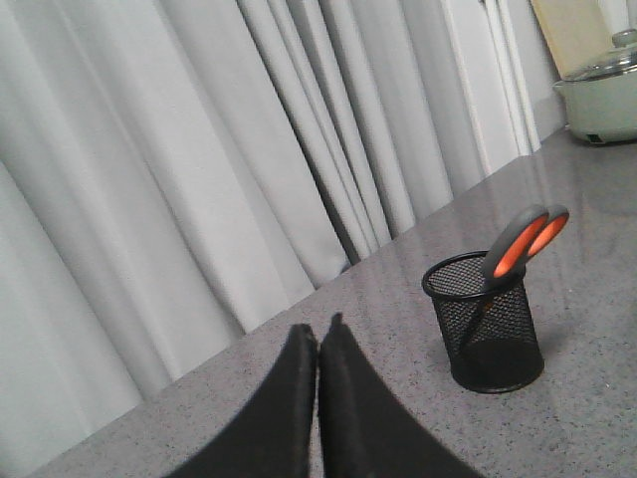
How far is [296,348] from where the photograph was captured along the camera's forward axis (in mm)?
96

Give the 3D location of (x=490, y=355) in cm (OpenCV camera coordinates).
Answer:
(14.5, 11.5, 41.8)

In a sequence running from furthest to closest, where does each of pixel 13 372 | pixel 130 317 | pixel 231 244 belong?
1. pixel 231 244
2. pixel 130 317
3. pixel 13 372

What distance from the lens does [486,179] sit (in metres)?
0.992

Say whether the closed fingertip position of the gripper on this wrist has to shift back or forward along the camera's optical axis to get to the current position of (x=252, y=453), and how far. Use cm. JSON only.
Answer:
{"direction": "back", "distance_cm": 5.2}

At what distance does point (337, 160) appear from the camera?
788 millimetres

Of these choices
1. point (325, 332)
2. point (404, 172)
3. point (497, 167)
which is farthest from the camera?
point (497, 167)

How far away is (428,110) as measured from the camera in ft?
3.009

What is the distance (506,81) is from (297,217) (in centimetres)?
56.1

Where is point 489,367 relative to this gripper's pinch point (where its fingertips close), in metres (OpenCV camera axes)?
(0.145, 0.093, 0.304)

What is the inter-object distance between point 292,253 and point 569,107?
0.660 m

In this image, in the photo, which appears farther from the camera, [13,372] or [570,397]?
[13,372]

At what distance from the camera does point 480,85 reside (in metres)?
0.992

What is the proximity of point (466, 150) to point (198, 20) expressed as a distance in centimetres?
58.6

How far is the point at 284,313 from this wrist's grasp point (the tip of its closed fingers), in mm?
593

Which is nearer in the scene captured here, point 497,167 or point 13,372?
point 13,372

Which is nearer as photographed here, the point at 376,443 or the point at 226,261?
the point at 376,443

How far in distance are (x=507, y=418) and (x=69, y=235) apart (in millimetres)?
483

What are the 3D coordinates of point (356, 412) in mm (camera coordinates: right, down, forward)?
(6, 30, 76)

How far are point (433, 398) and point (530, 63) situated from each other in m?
0.871

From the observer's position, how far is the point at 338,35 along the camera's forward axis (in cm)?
80.1

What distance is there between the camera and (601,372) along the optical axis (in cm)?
40.8

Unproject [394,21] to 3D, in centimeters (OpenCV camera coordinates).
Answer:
(13.1, -34.2, 85.5)

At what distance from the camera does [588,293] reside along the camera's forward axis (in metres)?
0.518

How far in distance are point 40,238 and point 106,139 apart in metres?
0.130

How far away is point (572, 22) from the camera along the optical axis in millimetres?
1062

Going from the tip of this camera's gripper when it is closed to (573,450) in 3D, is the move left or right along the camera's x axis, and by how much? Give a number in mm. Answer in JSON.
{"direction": "right", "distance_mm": 179}
